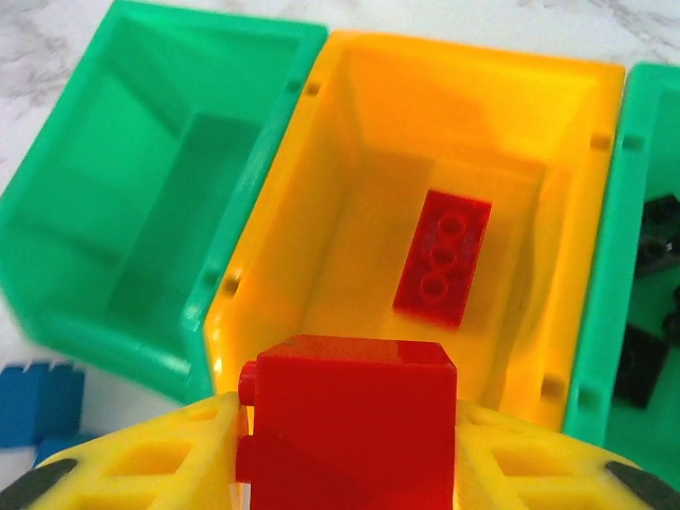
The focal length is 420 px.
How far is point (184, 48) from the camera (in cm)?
21.8
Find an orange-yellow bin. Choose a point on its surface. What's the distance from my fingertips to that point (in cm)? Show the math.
Where the fingertips would meet: at (342, 419), depth ≈ 9.3 cm
Orange-yellow bin: at (400, 117), depth ≈ 21.2 cm
Forward = object depth - fingertip depth = 21.2 - 9.3 = 11.9 cm
Right of the fingertips ≈ 3.0 cm
Down from the fingertips ≈ -10.8 cm
Distance = √(forward² + right² + down²) = √(11.9² + 3.0² + (-10.8)²) = 16.3 cm
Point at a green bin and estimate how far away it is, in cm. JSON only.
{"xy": [125, 204], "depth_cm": 24.5}
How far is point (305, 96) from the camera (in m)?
0.17
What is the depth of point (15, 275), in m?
0.20
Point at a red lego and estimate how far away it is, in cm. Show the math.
Location: (355, 422)
Edge pixels: (254, 422), (454, 427)
Apparent size = √((454 - 254)² + (427 - 422)²) = 200 px
Actual size ≈ 3.7 cm
Depth = focal length · actual size / apparent size = 420 · 3.7 / 200 = 7.8 cm
